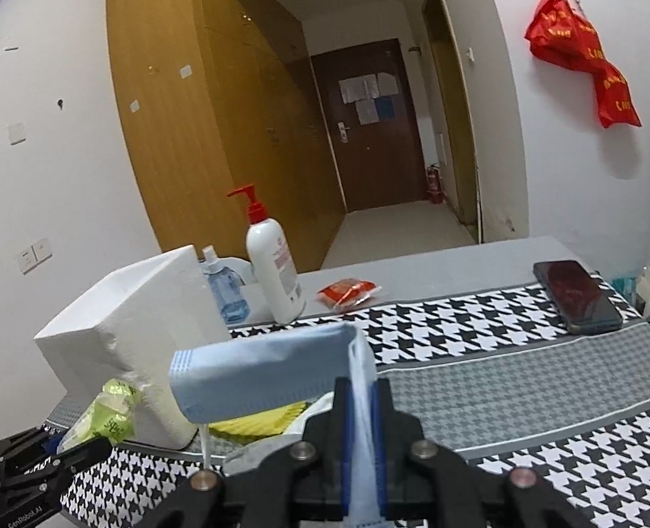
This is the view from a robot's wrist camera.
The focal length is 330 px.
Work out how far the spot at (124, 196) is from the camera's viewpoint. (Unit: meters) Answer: Roughly 1.416m.
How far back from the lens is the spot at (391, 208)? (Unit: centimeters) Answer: Roughly 370.7cm.
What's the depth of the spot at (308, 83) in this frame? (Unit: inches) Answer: Roughly 121.3in.
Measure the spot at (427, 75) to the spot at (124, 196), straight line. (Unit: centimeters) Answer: Roughly 283.6cm.
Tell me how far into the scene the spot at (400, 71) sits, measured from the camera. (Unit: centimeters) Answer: Roughly 312.7cm.
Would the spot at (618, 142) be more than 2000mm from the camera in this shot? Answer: Nope.
